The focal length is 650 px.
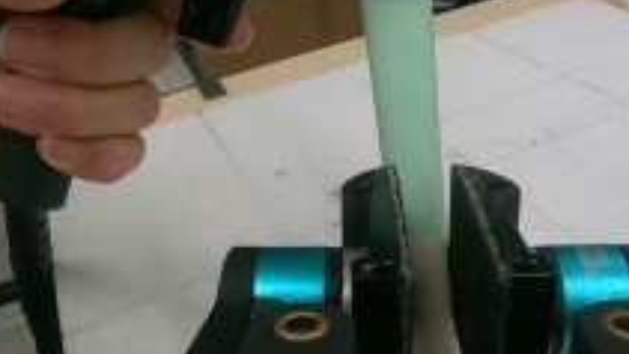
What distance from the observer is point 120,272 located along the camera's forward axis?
0.362 m

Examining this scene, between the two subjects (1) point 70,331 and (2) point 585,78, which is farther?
(2) point 585,78

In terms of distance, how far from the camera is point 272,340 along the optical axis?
0.066 metres

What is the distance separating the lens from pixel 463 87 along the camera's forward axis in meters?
0.488

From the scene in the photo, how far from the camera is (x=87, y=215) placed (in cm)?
41.8

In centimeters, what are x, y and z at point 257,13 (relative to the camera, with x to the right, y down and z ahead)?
(-16.1, -47.7, 192.2)

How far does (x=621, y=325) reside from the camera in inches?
2.65

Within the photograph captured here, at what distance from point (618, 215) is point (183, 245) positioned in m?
0.239

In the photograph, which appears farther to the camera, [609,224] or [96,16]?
[609,224]

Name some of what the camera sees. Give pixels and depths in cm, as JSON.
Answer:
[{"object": "shaft", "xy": [406, 111], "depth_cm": 10.2}]

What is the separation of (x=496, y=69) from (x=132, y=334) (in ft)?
1.115

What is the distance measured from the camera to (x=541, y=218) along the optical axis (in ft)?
1.117

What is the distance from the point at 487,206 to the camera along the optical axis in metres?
0.087

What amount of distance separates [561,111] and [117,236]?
0.984ft

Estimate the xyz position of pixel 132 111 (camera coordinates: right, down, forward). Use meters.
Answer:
(-0.056, -0.020, 0.207)

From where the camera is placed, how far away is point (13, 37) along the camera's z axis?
0.617 feet

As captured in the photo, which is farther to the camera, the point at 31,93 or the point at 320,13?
the point at 320,13
